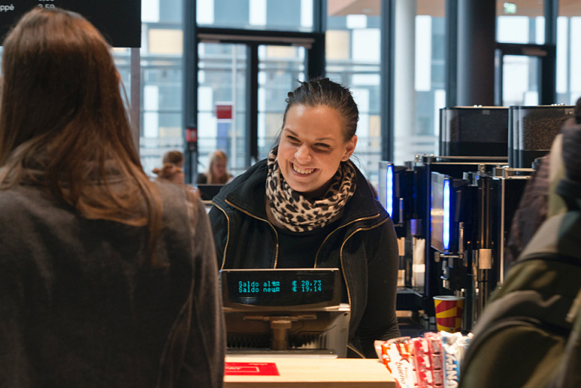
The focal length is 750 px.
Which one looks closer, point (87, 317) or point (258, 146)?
point (87, 317)

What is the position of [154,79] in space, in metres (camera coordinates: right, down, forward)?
(-1.49, -1.25, 8.16)

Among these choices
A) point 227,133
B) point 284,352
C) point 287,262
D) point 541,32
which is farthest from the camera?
point 541,32

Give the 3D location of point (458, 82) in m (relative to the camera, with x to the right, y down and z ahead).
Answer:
(1.98, -1.32, 8.96)

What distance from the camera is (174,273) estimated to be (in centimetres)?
100

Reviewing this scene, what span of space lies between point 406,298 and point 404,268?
0.24 meters

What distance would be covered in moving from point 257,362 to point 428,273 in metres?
2.04

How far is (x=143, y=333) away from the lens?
1003 millimetres

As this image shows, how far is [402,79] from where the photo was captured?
29.8ft

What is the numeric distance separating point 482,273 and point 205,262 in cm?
176

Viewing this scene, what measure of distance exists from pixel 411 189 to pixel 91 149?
2682 millimetres

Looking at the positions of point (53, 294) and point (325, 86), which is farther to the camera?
point (325, 86)

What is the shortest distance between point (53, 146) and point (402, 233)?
2698 mm

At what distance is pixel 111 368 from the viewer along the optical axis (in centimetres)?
100

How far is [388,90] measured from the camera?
8963 millimetres

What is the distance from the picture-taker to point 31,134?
3.25ft

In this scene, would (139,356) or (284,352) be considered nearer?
(139,356)

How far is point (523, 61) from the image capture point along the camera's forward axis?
9811 millimetres

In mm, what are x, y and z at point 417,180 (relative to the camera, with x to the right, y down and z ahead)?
(591, -65, 3528)

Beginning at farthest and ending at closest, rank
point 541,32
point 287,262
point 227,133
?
point 541,32 > point 227,133 > point 287,262

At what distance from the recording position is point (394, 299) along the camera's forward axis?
206 centimetres

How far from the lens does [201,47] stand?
26.9ft

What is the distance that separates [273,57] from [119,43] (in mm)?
6094
